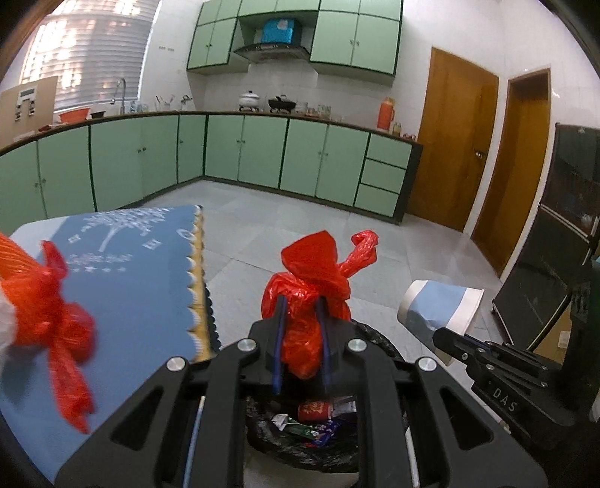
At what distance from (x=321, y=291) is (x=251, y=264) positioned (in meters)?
1.107

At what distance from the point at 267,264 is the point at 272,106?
1.761 meters

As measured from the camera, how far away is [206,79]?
2.312 m

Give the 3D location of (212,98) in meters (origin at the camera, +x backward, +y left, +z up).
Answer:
(-2.447, 1.191, 1.976)

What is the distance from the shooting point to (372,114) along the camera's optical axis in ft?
6.876

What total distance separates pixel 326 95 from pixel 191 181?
5.728ft

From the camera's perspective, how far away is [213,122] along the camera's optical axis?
6.805 feet

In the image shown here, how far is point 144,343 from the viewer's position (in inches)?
6.46

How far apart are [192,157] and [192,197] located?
0.574m

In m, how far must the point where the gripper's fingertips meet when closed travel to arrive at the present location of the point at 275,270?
1.047

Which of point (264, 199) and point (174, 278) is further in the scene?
point (264, 199)

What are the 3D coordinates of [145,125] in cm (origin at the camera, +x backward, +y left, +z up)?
(-136.0, 126.9, 98.0)

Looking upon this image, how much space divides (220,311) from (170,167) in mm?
1676

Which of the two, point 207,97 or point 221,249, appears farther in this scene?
point 207,97

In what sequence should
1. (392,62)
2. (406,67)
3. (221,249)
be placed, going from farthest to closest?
1. (406,67)
2. (392,62)
3. (221,249)

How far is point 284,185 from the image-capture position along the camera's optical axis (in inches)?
85.88

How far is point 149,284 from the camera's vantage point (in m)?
0.230

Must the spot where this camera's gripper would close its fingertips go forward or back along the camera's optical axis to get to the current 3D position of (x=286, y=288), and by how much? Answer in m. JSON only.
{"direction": "back", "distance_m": 0.022}

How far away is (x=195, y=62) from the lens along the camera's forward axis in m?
1.872

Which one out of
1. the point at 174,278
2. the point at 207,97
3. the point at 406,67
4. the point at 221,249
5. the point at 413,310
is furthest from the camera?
the point at 207,97

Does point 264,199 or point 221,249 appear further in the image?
point 264,199

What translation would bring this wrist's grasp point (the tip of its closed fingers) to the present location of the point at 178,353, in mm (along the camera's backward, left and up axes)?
(-40, 111, -61)

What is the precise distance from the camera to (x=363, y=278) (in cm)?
122.0

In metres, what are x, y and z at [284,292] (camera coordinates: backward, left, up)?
(-0.107, 0.008, -0.022)

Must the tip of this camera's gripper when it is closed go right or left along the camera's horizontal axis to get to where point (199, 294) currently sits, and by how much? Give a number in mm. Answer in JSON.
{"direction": "left", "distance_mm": 121}

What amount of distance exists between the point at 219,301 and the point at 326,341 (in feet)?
3.033

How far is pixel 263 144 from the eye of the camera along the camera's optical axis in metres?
2.051
